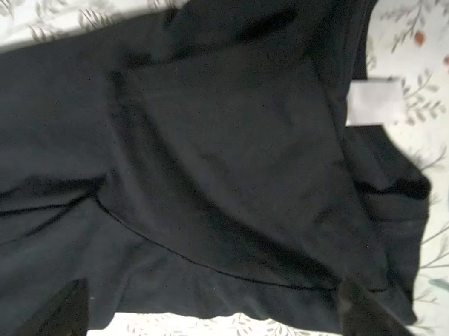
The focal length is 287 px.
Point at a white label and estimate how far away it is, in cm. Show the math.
Location: (373, 101)
Edge pixels: (374, 78), (376, 125)
Size in the image = √((376 − 374)² + (125 − 78)²) = 47 px
Physical size ≈ 3.5 cm
Depth = focal length × physical size ÷ size in the image = 287 × 3.5 ÷ 47 = 21.4 cm
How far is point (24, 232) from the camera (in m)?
0.23
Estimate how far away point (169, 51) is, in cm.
21.1
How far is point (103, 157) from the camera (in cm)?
23.3
